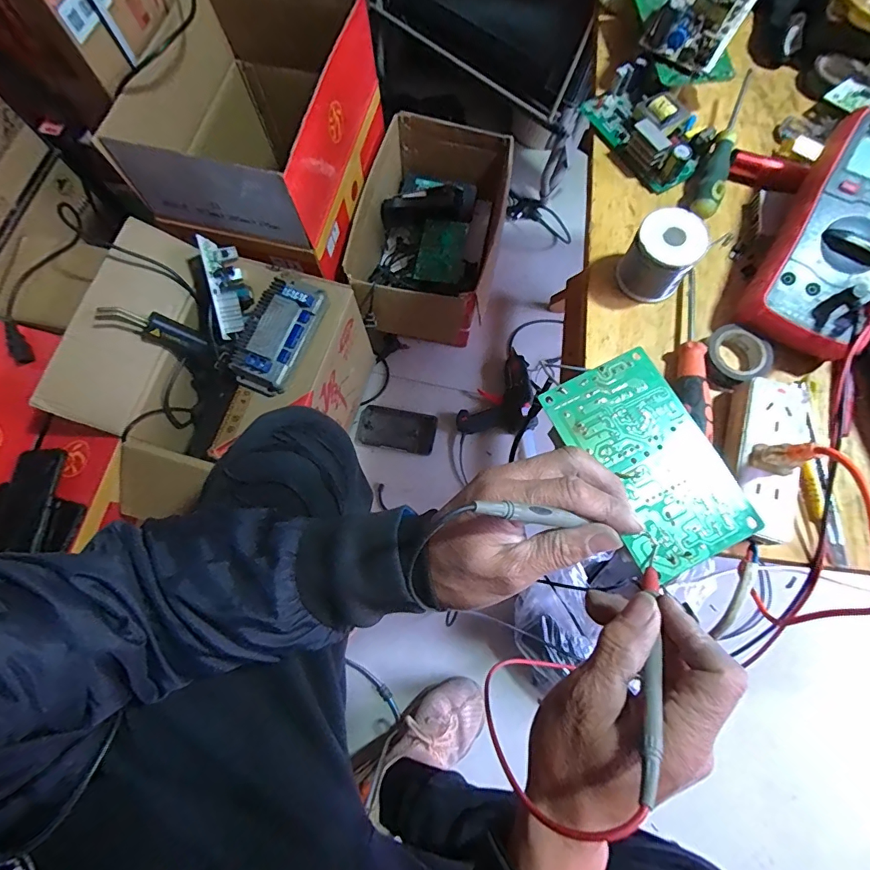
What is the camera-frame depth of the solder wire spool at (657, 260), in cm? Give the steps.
Edge pixels: (693, 213), (626, 296)
Real size across the line of sight ≈ 8.8 cm
Apparent size = √((693 − 626)² + (296 − 213)²) = 107 px
Focal length ≈ 450 px
Distance = focal length × real size / apparent size = 450 × 8.8 / 107 = 37.0 cm
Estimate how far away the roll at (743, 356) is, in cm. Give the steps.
Edge pixels: (706, 356), (774, 356)
Real size across the line of sight ≈ 5.5 cm
Apparent size = 774 − 706 = 68 px
Distance = focal length × real size / apparent size = 450 × 5.5 / 68 = 36.4 cm
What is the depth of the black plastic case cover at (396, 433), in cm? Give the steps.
Edge pixels: (357, 422), (435, 437)
Real size across the line of sight ≈ 16.4 cm
Apparent size = √((435 − 357)² + (437 − 422)²) = 79 px
Distance = focal length × real size / apparent size = 450 × 16.4 / 79 = 93.4 cm
